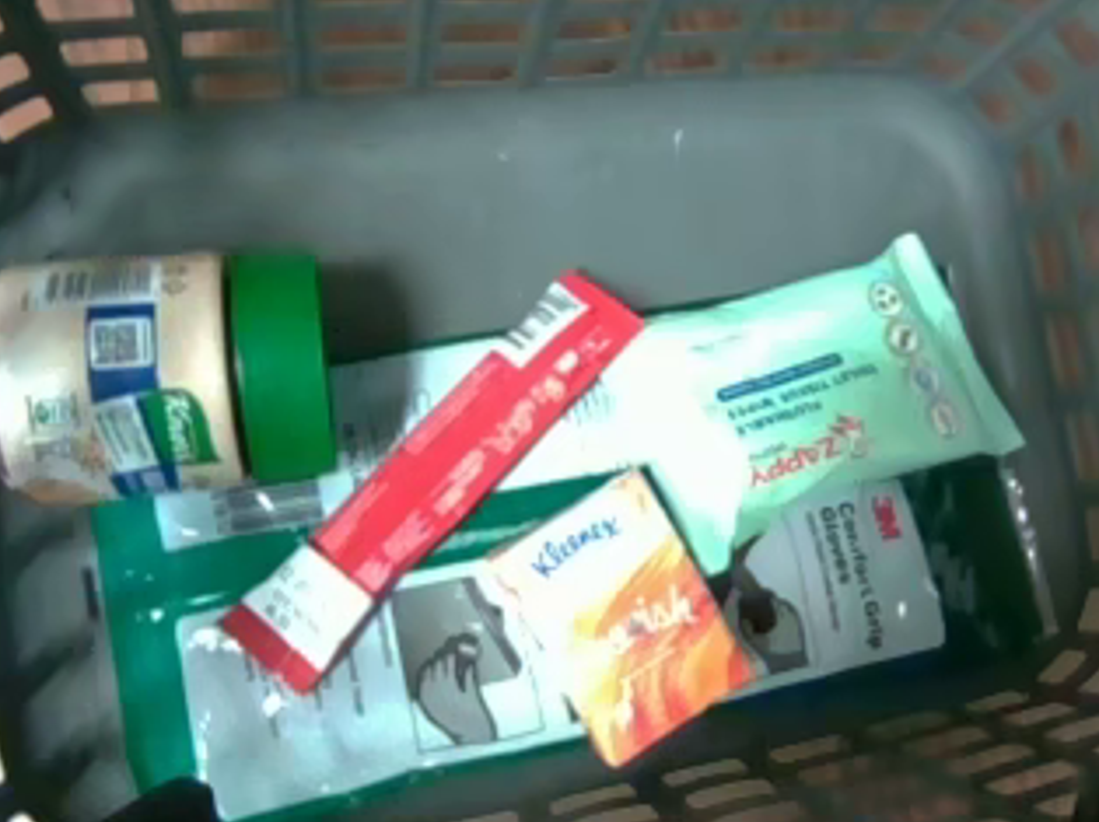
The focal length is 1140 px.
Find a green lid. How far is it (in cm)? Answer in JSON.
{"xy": [267, 278], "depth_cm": 30.4}
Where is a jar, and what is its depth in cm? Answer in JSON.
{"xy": [152, 355], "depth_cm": 28.7}
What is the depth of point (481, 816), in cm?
34.1
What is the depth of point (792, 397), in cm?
37.1
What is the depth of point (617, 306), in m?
0.37
